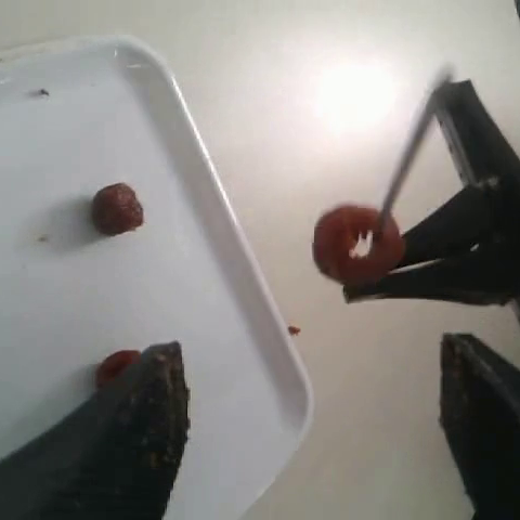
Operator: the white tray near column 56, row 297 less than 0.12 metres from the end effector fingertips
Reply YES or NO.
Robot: NO
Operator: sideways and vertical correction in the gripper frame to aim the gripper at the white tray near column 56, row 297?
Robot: 0.113 metres left, 0.040 metres down
